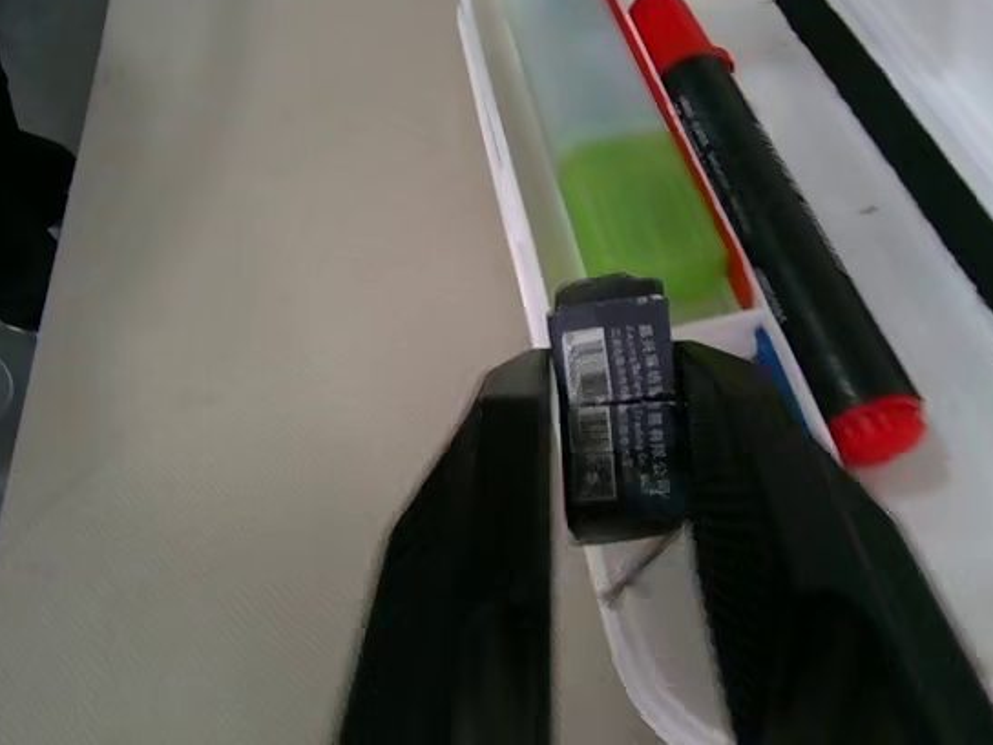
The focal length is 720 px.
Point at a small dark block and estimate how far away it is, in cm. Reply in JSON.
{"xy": [619, 428], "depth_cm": 8.8}
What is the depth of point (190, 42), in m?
0.227
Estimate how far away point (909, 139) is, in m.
0.158
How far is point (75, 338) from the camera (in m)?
0.166
